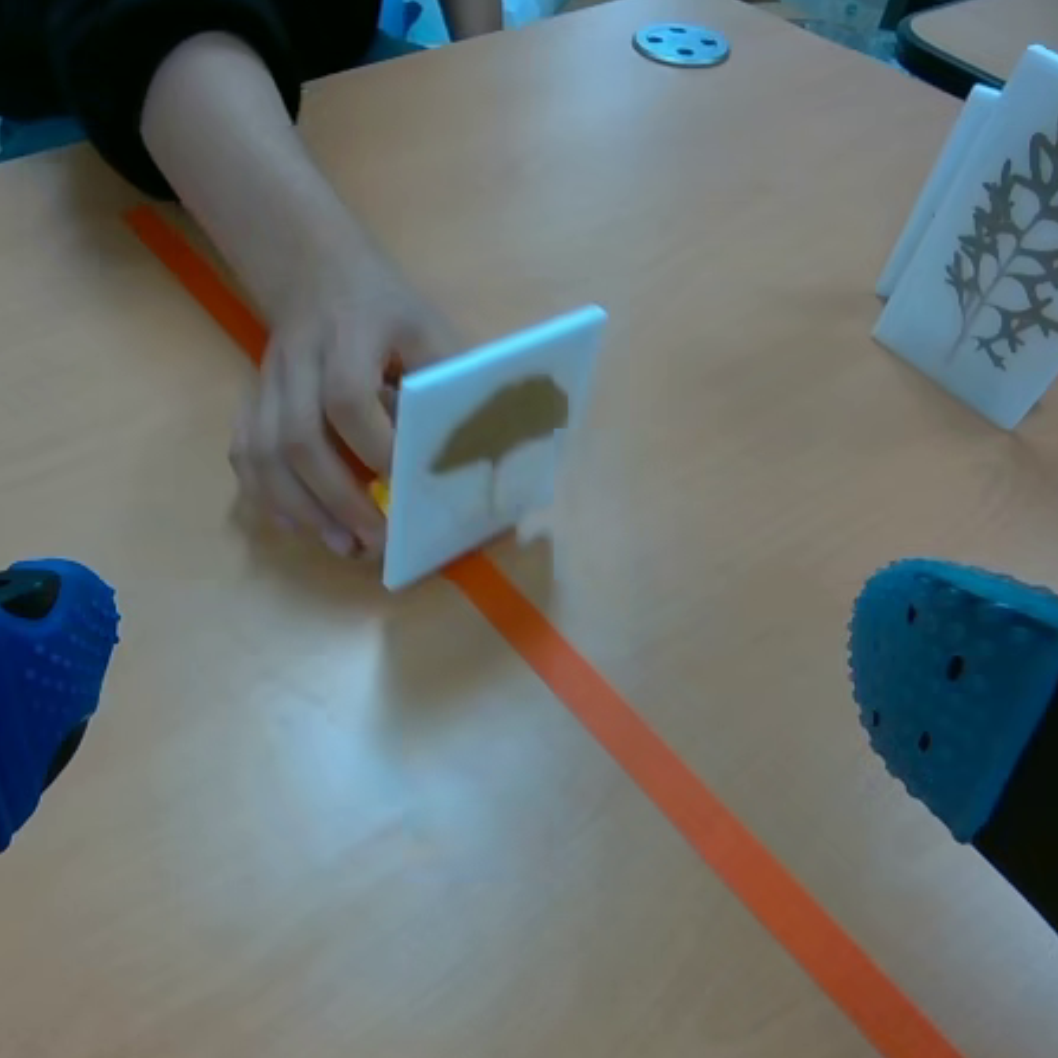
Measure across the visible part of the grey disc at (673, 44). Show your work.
Actual span: about 7.6 cm
Endpoints: (635, 44), (727, 44)
Apparent span = 727 - 635 = 92 px
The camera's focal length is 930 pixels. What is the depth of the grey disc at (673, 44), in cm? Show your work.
Distance from the camera = focal length * actual span / apparent span = 930 * 7.6 / 92 = 76.8 cm
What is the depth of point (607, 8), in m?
0.79
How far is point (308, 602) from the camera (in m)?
0.38
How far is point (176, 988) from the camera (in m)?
0.28
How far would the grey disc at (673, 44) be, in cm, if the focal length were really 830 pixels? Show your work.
Distance from the camera = focal length * actual span / apparent span = 830 * 7.6 / 92 = 68.6 cm
